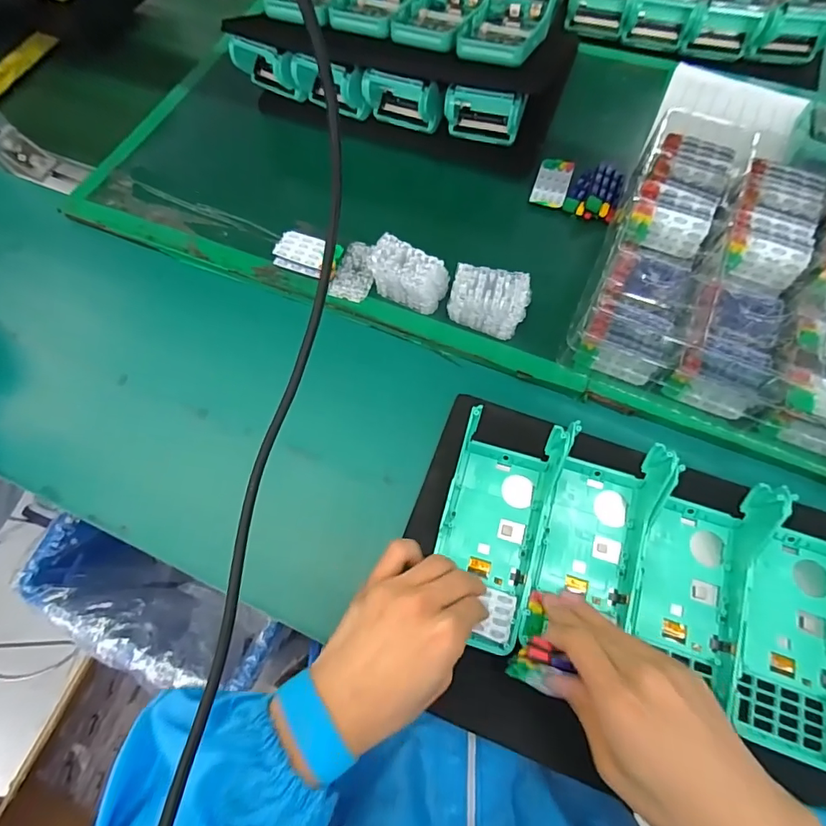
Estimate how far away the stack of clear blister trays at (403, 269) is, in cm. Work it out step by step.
Edge pixels: (368, 256), (445, 295)
Real span ≈ 8.2 cm
Span in pixels = sqrt((445 - 368)^2 + (295 - 256)^2) = 86 px
Focal length ≈ 470 px
Depth = focal length * real span / span in pixels = 470 * 8.2 / 86 = 44.8 cm
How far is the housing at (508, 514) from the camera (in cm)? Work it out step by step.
Edge pixels: (555, 426), (496, 655)
Real span ≈ 18.7 cm
Span in pixels = sqrt((555 - 496)^2 + (655 - 426)^2) = 236 px
Depth = focal length * real span / span in pixels = 470 * 18.7 / 236 = 37.2 cm
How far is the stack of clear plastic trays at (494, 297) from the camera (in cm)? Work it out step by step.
Edge pixels: (450, 291), (527, 310)
Real span ≈ 7.4 cm
Span in pixels = sqrt((527 - 450)^2 + (310 - 291)^2) = 79 px
Depth = focal length * real span / span in pixels = 470 * 7.4 / 79 = 44.0 cm
